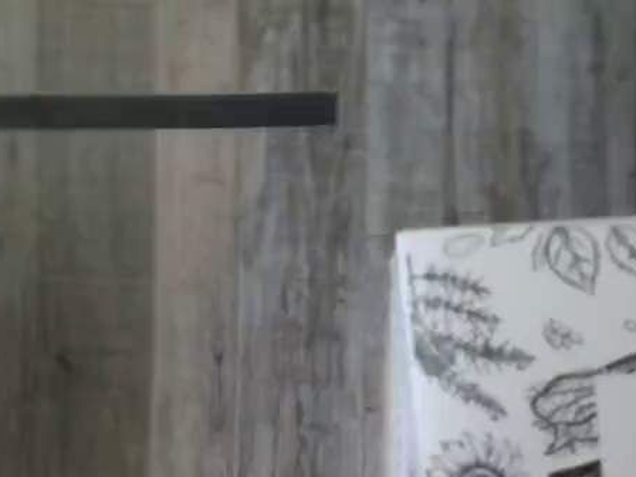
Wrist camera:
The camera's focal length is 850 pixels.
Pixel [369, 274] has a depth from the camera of 478 millimeters.
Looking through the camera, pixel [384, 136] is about 480 millimeters away.
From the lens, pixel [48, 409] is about 492 millimeters away.
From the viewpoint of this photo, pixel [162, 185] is 490 millimeters away.
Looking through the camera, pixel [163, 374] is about 487 millimeters away.
